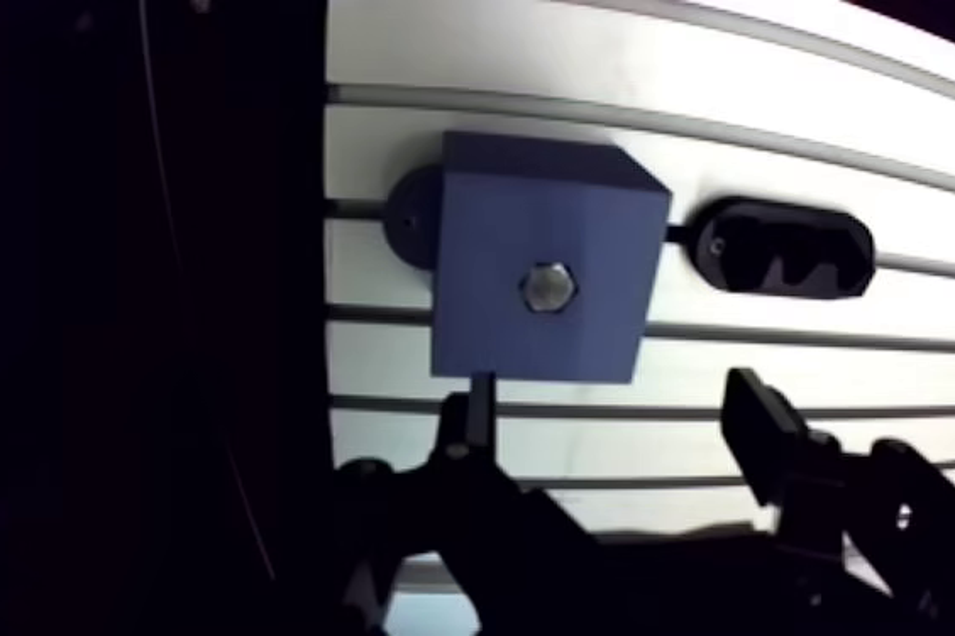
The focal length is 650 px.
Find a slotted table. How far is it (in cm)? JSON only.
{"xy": [903, 364], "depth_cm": 33.9}
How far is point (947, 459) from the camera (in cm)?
38.7
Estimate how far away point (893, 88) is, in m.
0.258
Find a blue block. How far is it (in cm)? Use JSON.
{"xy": [608, 279], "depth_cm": 21.8}
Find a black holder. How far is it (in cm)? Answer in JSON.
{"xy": [783, 247], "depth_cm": 26.1}
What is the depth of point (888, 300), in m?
0.315
